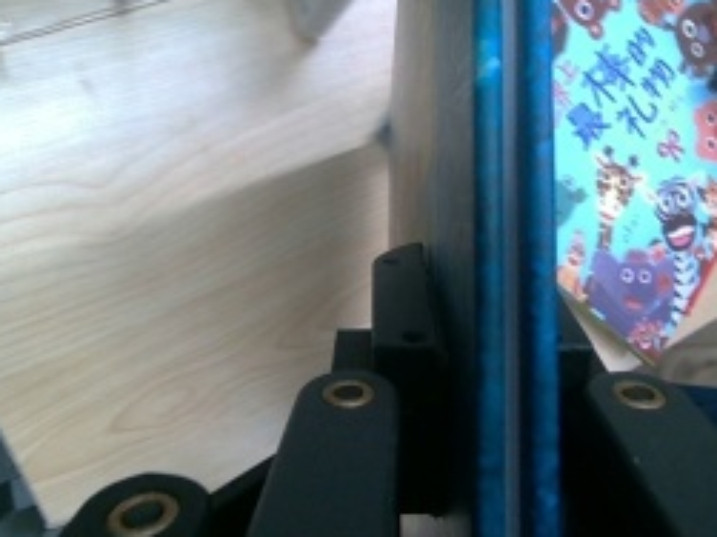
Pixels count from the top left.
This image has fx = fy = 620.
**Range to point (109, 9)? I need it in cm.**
33.4 cm

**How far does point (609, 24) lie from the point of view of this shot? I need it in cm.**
41.4 cm

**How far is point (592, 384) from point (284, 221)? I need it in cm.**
30.0 cm

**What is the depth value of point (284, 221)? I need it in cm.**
36.4 cm

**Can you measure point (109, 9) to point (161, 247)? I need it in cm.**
12.6 cm

